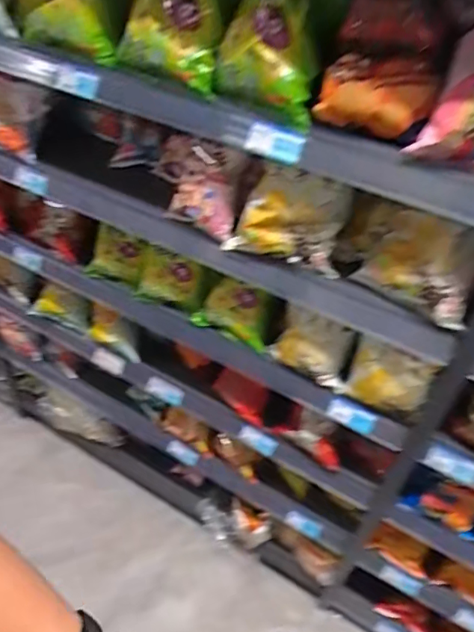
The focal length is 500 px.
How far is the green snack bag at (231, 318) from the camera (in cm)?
98.3
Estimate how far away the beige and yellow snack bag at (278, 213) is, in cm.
77.6
